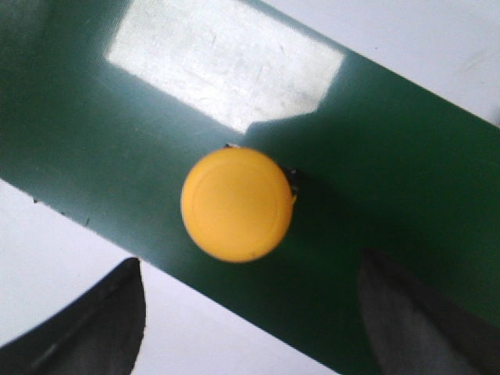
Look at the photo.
- The yellow button seen at column 237, row 199 sideways from the fingers: how far? In centimetres, please. Tell me briefly.
- Around 0.6 cm to the left.
- Distance of the yellow button seen at column 237, row 199 from the lens? In centimetres, please. Answer in a sentence.
- That's 11.9 cm.
- Given the wrist camera frame, should the end effector be moved up or down to point directly at the yellow button seen at column 237, row 199? Tell me briefly.
- Up.
